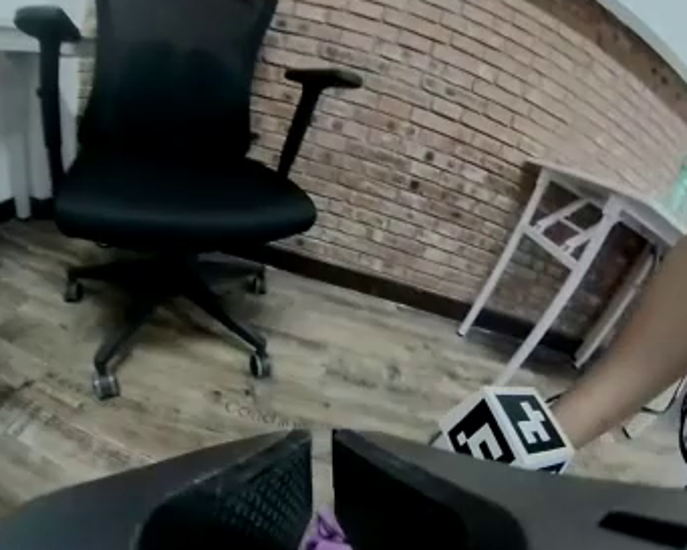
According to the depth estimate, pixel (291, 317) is 1.011 meters from the camera.
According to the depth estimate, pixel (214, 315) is 0.754 meters from the camera.
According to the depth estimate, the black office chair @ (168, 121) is 0.687 meters from the camera.
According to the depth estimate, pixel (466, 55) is 0.891 meters from the camera.
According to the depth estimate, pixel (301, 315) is 1.039 meters from the camera.
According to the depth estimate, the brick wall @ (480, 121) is 0.990 meters from the camera.
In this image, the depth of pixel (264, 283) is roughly 1.054 meters.
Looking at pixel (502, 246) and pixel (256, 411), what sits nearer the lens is pixel (256, 411).
